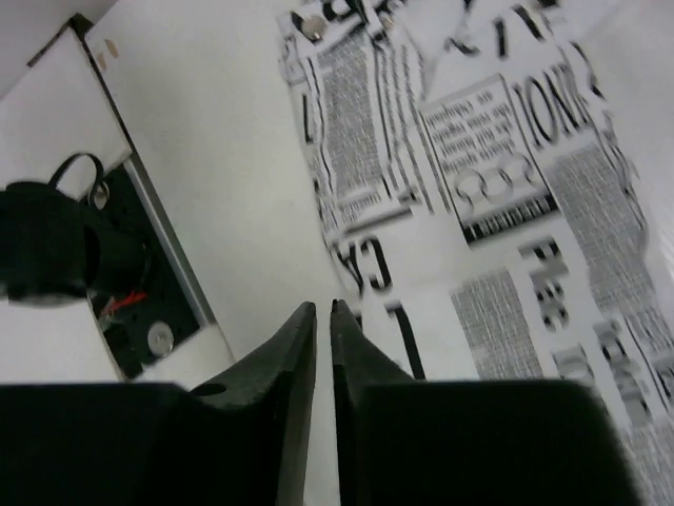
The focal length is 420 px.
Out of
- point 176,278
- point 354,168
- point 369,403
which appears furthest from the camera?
point 176,278

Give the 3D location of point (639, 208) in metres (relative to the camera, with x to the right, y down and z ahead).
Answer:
(0.189, -0.030, 0.259)

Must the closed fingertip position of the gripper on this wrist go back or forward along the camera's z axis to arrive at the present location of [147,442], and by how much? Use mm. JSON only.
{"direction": "back", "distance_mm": 118}

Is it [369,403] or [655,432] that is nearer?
[369,403]

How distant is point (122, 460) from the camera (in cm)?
3.0

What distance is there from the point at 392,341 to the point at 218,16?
347 millimetres

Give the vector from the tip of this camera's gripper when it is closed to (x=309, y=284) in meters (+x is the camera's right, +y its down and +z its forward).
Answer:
(-0.019, 0.004, 0.192)

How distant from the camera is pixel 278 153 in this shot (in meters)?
0.362

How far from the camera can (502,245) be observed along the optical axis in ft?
0.896

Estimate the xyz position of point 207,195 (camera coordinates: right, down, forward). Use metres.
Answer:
(-0.122, -0.056, 0.386)

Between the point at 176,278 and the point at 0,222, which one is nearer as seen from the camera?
the point at 0,222

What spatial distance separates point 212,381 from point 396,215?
240 millimetres

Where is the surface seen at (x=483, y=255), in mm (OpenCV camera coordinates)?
(97, 0, 277)

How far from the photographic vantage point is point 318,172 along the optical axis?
1.132 ft

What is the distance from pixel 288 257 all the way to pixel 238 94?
0.533 ft

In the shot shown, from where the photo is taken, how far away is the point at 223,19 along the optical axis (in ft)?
1.305

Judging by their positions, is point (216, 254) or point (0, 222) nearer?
point (0, 222)

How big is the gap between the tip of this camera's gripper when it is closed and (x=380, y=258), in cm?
16.1

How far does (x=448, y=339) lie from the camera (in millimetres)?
280

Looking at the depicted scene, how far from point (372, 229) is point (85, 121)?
359mm

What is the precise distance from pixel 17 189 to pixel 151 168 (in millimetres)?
136

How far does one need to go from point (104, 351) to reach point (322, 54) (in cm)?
35.5

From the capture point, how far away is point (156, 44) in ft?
1.402

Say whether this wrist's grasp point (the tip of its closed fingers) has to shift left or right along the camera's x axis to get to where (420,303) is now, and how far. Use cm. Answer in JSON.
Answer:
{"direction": "right", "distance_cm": 6.2}

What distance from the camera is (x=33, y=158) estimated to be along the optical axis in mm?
480

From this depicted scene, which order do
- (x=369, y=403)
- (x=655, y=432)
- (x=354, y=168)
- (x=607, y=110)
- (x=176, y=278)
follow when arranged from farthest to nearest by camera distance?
(x=176, y=278) → (x=354, y=168) → (x=607, y=110) → (x=655, y=432) → (x=369, y=403)

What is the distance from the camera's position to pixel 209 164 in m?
0.389
